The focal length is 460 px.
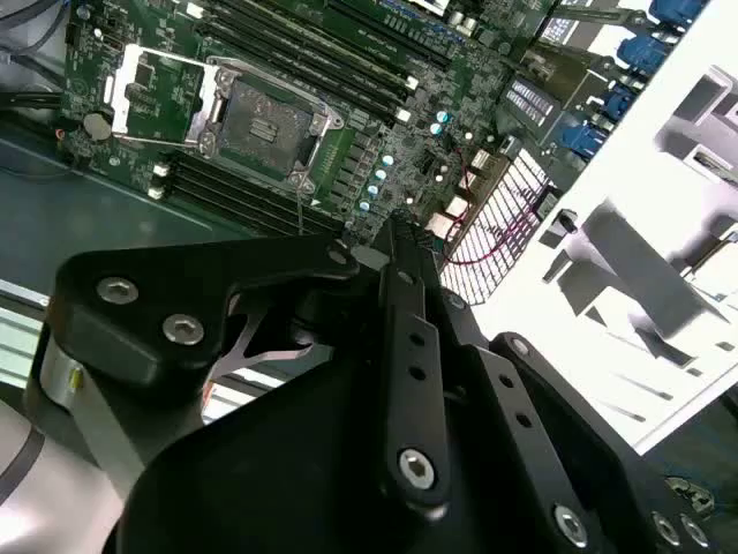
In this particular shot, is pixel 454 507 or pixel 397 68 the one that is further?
pixel 397 68

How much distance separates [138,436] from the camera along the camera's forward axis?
2.56 inches

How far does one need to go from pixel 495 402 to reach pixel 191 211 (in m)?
0.34

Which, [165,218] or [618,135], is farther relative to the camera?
[165,218]

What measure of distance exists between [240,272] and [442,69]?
10.62 inches

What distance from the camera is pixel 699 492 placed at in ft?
6.29

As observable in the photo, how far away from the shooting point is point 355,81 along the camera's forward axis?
0.32 m

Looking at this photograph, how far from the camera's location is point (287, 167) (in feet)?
1.15

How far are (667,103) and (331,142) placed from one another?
0.22 meters

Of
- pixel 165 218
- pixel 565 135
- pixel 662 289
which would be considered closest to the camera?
pixel 565 135

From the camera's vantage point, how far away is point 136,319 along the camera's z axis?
0.07 m

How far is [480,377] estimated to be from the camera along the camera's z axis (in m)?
0.09

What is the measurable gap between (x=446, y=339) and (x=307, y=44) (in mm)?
265

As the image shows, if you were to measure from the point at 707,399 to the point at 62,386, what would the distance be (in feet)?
1.98

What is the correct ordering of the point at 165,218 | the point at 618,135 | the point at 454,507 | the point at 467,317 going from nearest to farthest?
the point at 454,507 → the point at 467,317 → the point at 618,135 → the point at 165,218

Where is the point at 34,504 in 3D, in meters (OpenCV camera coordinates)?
(-0.280, 0.194, 0.381)

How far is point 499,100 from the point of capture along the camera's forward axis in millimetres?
319

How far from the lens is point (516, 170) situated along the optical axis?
0.29 meters

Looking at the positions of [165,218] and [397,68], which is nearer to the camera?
[397,68]

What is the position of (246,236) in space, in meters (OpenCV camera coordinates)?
(-0.102, -0.032, 0.385)

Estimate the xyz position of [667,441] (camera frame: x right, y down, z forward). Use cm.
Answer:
(116.8, 64.9, 176.1)

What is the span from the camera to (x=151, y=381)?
0.07 metres

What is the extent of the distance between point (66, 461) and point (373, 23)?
44.6cm
